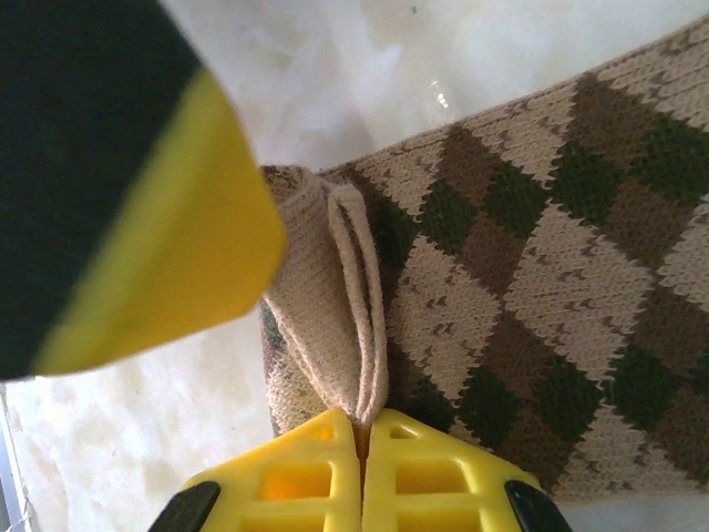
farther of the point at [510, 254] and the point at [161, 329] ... the point at [510, 254]
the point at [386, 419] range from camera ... 8.5 cm
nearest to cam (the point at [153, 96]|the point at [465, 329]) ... the point at [153, 96]
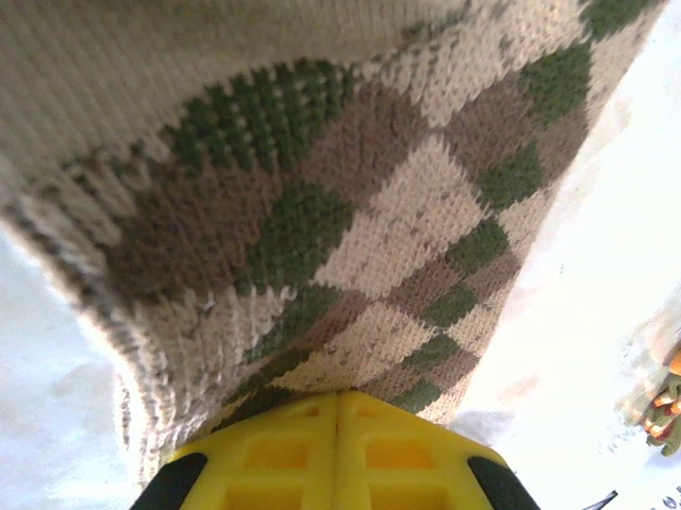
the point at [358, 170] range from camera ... 5.8 cm
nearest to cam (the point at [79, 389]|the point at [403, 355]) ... the point at [79, 389]
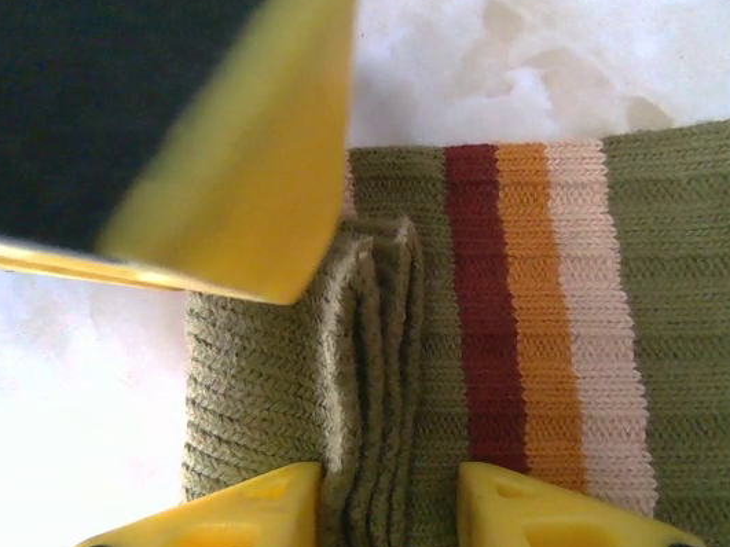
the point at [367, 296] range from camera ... 9.2 cm
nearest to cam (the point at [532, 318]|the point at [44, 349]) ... the point at [532, 318]
